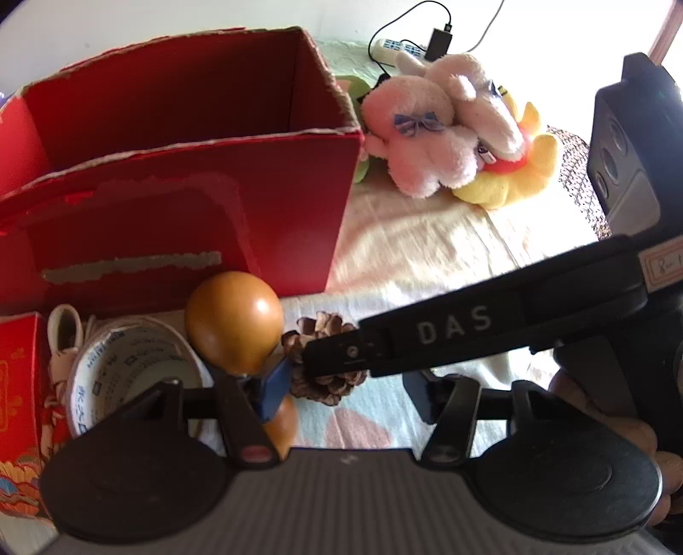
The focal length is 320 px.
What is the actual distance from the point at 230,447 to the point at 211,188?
0.298 feet

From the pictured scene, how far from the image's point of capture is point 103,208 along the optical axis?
96 millimetres

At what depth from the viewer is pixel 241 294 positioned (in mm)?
148

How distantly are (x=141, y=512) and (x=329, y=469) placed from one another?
3.9 centimetres

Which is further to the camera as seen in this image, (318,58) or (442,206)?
(442,206)

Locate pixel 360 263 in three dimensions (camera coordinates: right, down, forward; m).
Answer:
(0.007, -0.015, 0.228)

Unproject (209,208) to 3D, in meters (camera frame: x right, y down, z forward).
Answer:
(-0.057, -0.031, 0.117)

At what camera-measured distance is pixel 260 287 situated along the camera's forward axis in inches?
6.23

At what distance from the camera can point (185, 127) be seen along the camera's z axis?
229mm

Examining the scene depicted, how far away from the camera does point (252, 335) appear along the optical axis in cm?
14.8

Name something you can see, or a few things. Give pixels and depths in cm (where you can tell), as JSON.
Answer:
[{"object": "power strip", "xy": [396, 46]}, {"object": "red box", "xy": [183, 179], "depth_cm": 10.0}, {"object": "white knotted cord", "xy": [62, 366]}, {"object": "gourd", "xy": [232, 324], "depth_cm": 14.3}, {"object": "small red packet", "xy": [19, 384]}, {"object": "cone", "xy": [328, 384]}]

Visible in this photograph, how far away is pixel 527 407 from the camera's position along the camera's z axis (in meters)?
0.074

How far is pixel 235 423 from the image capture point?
7.0cm

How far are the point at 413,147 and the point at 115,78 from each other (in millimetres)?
254

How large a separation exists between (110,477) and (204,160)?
9.9 centimetres

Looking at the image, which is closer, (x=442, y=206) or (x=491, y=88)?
(x=491, y=88)

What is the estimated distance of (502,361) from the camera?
204 millimetres

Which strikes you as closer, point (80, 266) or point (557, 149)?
point (80, 266)
